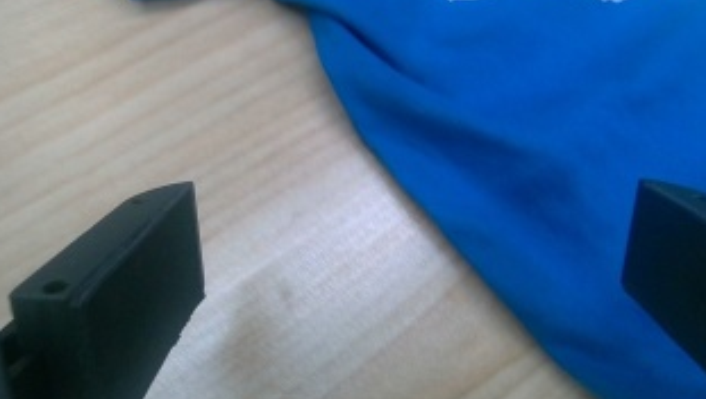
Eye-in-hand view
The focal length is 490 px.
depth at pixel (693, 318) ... 3 inches
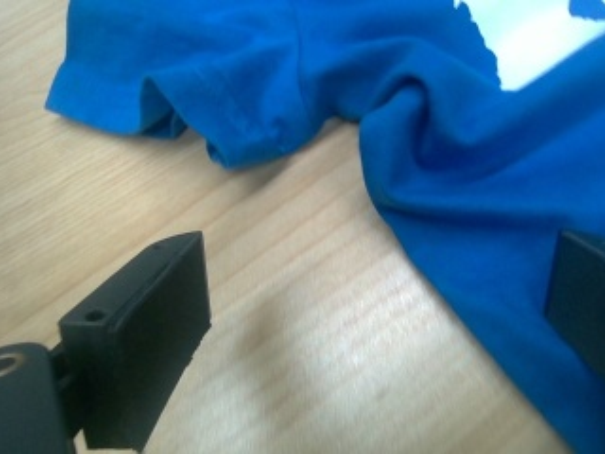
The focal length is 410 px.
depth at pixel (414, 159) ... 4 inches
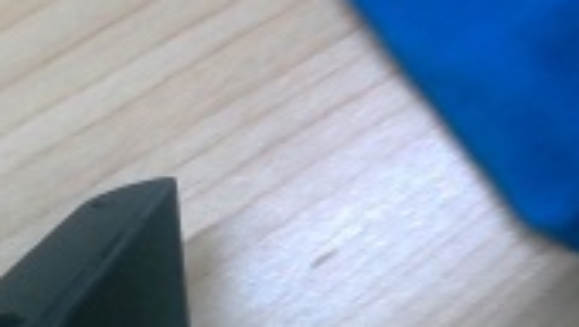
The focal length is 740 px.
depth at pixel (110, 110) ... 5 inches
